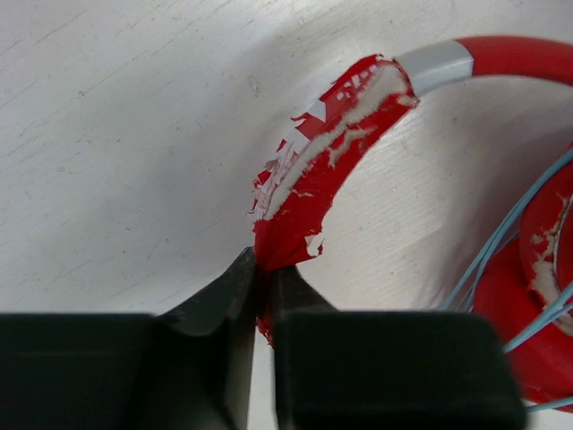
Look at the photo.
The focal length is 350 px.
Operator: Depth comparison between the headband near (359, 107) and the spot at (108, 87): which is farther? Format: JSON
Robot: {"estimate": "spot at (108, 87)"}
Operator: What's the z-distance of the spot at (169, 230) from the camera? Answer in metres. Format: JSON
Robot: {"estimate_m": 0.170}
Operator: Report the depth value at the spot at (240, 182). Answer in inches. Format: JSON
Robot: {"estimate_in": 6.4}
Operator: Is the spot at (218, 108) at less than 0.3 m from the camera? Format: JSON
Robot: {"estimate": true}
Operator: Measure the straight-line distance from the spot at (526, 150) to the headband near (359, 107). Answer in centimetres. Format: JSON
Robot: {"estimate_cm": 11.8}
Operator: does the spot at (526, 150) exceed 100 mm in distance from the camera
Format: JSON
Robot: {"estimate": true}
